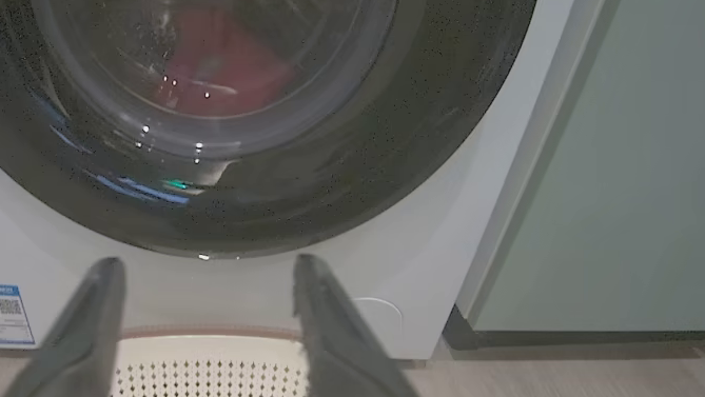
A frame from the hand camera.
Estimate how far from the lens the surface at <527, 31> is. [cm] 47.1 centimeters
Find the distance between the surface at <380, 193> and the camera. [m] 0.500 meters
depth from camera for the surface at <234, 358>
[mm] 561 millimeters
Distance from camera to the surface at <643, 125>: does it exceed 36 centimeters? yes
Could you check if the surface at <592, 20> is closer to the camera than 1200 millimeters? yes
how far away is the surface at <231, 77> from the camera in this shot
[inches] 18.7 inches
